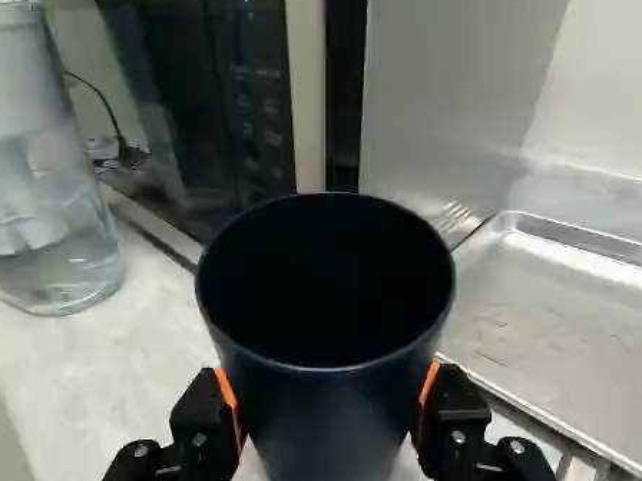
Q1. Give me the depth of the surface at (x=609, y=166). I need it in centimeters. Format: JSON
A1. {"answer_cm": 43.2}

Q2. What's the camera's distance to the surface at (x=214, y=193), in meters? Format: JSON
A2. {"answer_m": 0.286}

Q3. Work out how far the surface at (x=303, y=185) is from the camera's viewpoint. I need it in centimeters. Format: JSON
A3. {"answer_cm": 20.1}

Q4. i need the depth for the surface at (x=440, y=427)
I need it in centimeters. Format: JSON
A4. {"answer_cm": 11.3}

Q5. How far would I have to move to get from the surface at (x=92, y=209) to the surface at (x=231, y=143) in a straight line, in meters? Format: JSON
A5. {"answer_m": 0.197}

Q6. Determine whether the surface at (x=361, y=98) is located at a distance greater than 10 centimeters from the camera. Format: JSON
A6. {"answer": true}

